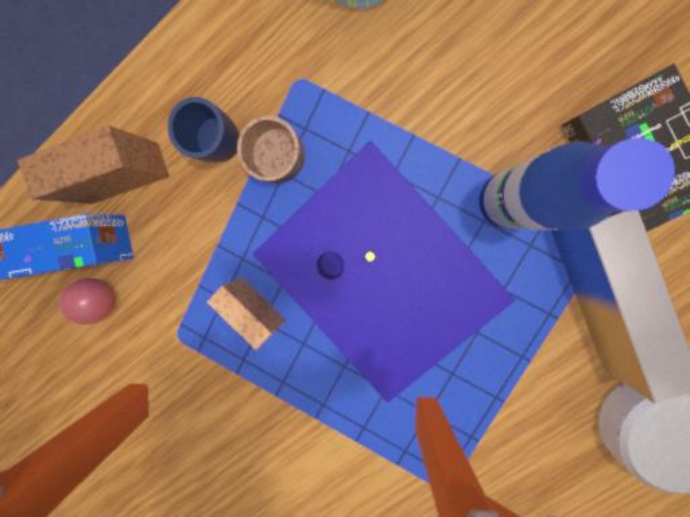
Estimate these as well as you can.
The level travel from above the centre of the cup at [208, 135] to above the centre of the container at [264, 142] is 5.7 cm.
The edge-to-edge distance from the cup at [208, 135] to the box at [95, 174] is 3.4 cm.
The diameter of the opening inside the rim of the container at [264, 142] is 4.5 cm.
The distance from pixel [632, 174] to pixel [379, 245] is 13.7 cm.
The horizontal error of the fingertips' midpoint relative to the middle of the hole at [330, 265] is 4.0 cm.
